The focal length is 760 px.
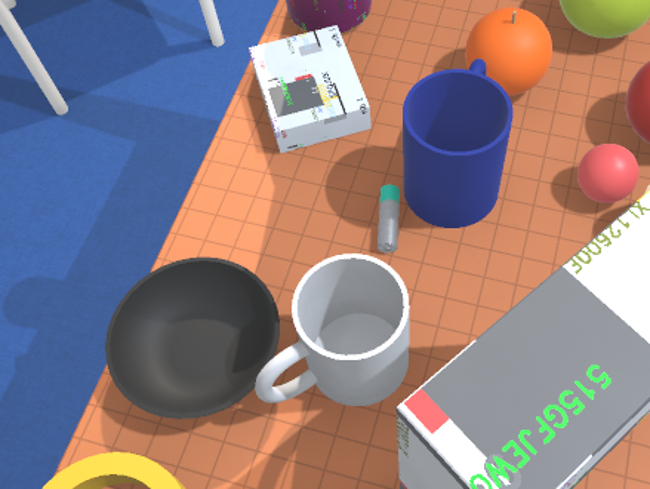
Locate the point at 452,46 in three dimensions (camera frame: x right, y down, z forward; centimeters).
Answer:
(10.7, -16.6, 63.9)

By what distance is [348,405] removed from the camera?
0.493 m

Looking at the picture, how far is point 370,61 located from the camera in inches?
25.13

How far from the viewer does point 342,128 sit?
593 millimetres

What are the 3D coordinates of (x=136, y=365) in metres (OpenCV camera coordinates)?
(-0.123, 0.080, 0.510)

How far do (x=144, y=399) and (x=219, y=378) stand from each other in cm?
5.0

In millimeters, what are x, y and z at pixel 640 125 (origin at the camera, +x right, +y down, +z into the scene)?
(230, -87, 543)

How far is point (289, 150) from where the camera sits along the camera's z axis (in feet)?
1.964

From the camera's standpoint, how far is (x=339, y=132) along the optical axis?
59.7 cm

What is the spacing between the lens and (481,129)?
1.794ft

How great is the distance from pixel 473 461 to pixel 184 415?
246 mm

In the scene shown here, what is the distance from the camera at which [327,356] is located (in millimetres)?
423

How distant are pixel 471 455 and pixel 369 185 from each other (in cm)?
33.1

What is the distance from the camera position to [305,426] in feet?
1.608

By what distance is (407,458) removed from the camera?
0.330 meters
